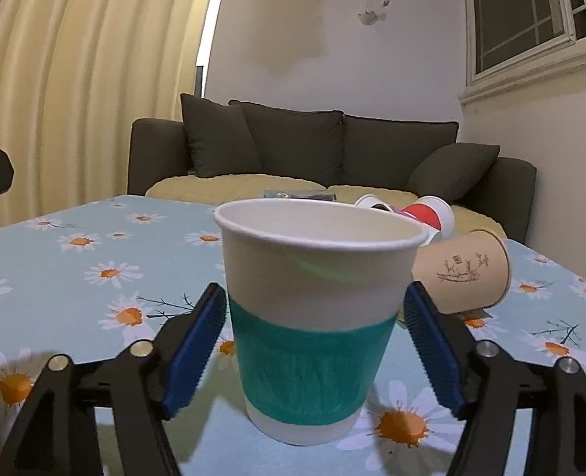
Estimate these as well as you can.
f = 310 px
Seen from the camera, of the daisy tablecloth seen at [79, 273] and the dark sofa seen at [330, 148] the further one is the dark sofa.
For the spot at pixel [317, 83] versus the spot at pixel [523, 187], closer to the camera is the spot at pixel [523, 187].
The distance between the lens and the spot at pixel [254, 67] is 143.4cm.
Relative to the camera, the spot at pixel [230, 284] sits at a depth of 9.6cm.
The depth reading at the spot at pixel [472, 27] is 111.0cm.
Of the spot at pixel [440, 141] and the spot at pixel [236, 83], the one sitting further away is the spot at pixel [236, 83].
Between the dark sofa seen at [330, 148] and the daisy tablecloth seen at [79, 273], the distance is 122.2cm.
